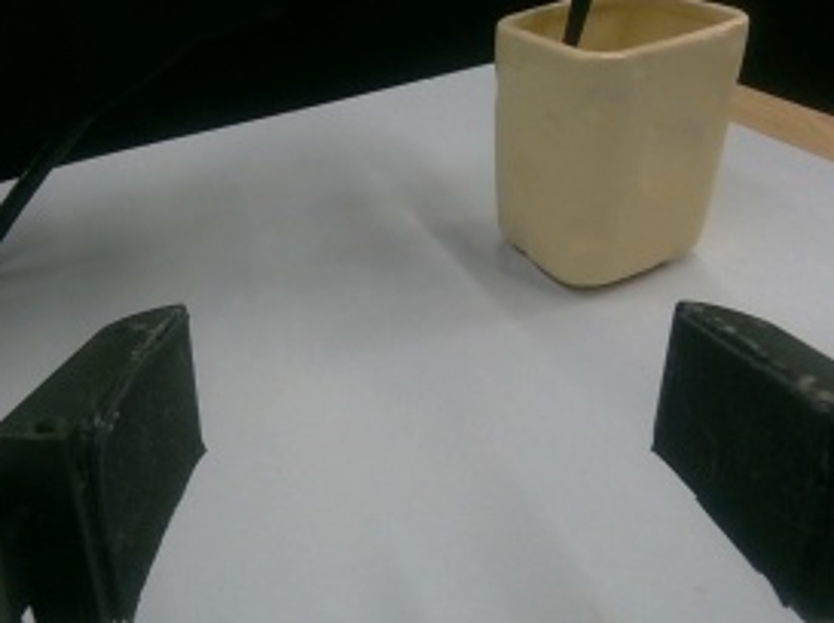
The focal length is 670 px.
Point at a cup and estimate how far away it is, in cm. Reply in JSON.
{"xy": [612, 102], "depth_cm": 25.6}
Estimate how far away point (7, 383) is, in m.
0.319
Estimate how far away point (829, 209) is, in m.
0.357
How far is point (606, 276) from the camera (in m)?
0.311
